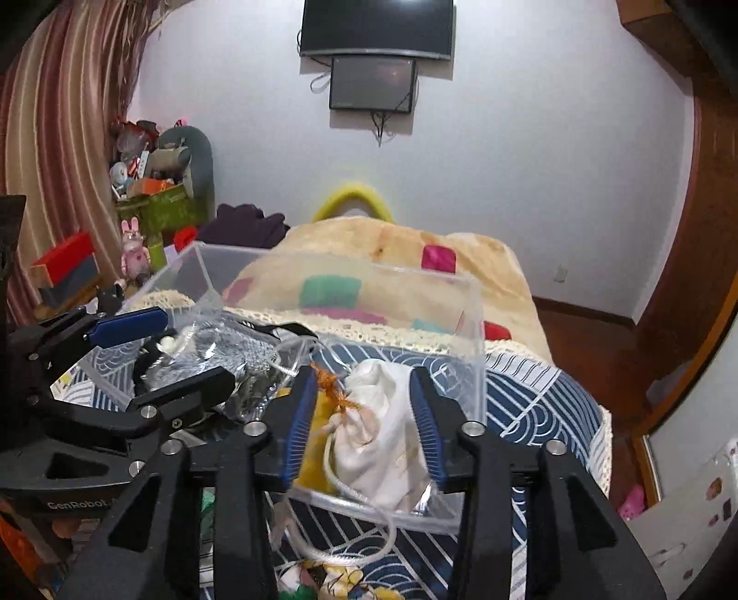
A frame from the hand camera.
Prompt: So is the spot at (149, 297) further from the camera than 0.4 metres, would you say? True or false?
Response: False

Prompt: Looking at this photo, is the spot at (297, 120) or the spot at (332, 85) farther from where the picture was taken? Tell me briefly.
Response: the spot at (297, 120)

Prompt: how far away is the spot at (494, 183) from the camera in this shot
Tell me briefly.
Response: Roughly 1.24 metres from the viewpoint.

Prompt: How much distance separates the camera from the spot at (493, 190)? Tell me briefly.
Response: That's 1.27 metres.

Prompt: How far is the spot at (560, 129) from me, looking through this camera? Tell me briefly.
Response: 0.97 metres.

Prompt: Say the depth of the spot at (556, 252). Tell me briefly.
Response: Maybe 1.36 metres.

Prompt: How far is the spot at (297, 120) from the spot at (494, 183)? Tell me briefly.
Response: Around 1.06 metres, point to point.

